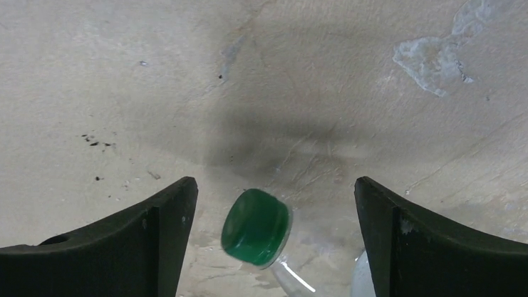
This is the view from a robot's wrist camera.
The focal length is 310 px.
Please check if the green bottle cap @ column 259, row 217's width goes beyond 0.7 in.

Yes.

